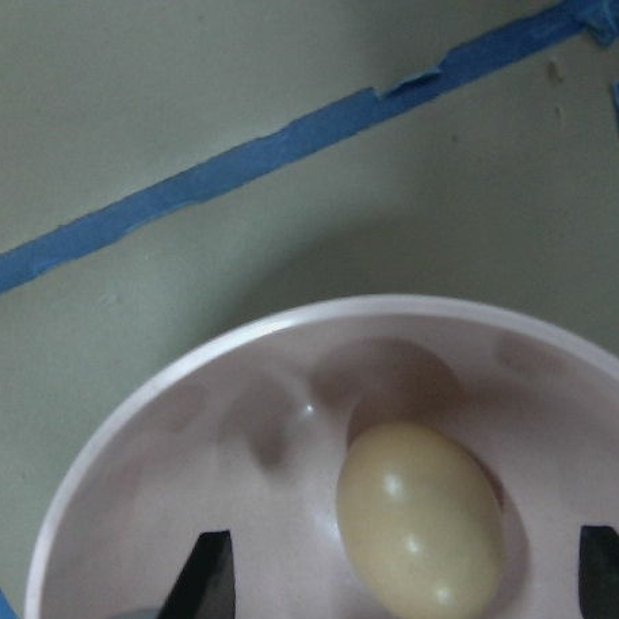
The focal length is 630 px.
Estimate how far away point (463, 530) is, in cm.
16.0
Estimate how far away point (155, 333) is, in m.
0.18
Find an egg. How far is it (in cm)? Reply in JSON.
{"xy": [420, 520], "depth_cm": 16.0}
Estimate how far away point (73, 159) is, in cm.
17.5
